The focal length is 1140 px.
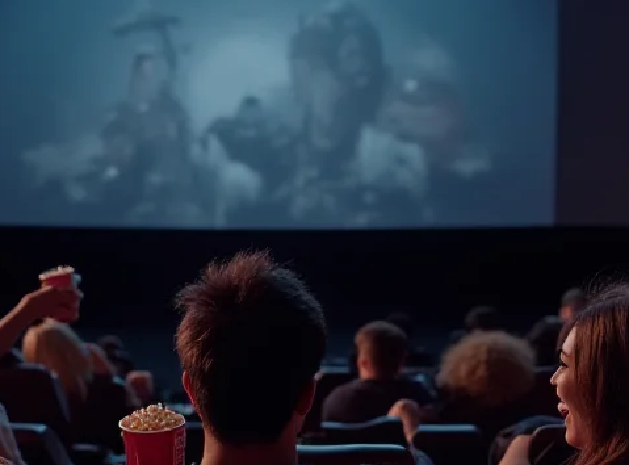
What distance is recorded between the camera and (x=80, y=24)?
9.82 metres

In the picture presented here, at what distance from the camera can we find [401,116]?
997 cm

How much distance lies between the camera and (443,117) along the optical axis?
393 inches

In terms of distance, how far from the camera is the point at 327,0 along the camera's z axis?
9.91m

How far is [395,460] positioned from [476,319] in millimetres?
4932

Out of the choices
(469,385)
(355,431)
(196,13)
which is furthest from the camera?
(196,13)

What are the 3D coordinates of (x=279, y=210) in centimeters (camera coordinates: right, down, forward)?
(-31, -19, 1003)

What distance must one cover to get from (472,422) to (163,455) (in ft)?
7.67

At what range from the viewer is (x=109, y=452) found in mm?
4243

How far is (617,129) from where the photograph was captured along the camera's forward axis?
33.6 ft

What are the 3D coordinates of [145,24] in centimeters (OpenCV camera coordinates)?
(-146, -179, 982)

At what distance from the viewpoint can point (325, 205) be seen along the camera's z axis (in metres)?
10.0

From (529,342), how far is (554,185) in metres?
4.41

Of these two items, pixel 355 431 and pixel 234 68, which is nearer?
pixel 355 431

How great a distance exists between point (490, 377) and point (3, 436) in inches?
71.8

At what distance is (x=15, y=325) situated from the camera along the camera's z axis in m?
3.31

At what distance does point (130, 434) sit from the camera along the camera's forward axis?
1.88 m

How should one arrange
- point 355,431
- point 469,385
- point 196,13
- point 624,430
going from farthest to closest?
point 196,13 > point 469,385 > point 355,431 > point 624,430

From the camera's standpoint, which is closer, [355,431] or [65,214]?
[355,431]

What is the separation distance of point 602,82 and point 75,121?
4.63 metres

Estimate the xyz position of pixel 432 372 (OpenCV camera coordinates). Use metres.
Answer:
(0.70, 0.82, 6.72)

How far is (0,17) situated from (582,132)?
5188 millimetres

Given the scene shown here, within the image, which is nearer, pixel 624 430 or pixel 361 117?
pixel 624 430
